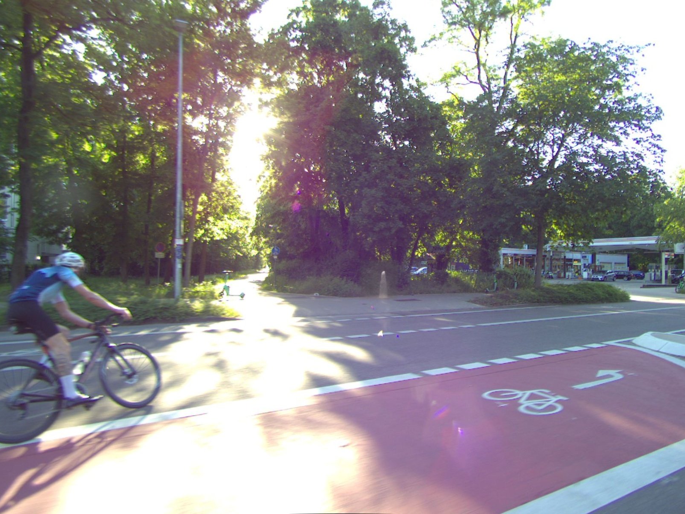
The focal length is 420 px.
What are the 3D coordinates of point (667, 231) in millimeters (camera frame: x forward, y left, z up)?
(30165, -23325, 1778)

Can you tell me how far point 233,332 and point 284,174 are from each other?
95.3ft

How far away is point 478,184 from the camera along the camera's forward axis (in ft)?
61.0

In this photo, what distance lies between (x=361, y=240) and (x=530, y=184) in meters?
8.91

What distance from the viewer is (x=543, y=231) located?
67.7 feet

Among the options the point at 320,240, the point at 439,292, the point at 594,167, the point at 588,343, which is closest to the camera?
the point at 588,343

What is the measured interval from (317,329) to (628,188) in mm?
14628

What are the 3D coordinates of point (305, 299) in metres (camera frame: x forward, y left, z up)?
(17.20, 1.53, -1.68)

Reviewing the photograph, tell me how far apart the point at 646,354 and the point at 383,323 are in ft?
18.4

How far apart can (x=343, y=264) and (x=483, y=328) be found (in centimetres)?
1525

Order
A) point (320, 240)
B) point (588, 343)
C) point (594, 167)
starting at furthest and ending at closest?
point (320, 240) → point (594, 167) → point (588, 343)

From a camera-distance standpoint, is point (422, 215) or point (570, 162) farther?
point (422, 215)

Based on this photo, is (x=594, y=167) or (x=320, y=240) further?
(x=320, y=240)

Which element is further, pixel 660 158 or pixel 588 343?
pixel 660 158

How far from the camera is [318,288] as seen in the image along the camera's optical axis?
73.9 ft

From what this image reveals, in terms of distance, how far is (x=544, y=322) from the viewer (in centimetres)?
1104

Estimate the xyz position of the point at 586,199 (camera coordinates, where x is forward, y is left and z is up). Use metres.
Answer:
(16.96, -9.86, 2.21)

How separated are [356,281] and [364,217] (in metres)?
4.96

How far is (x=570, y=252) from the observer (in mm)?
68525

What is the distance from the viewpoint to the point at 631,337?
822 cm

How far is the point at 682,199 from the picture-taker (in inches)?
1210

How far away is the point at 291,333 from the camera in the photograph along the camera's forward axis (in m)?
9.12

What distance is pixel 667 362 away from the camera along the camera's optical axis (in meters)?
6.42
